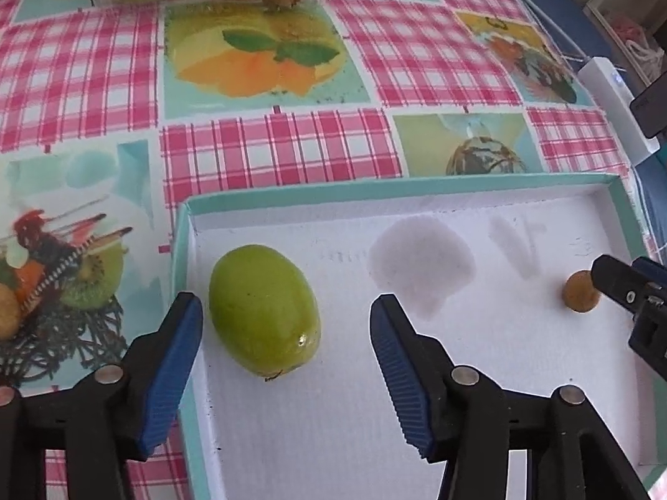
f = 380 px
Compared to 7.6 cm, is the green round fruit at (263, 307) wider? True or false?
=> false
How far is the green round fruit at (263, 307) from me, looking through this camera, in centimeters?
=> 12.3 cm
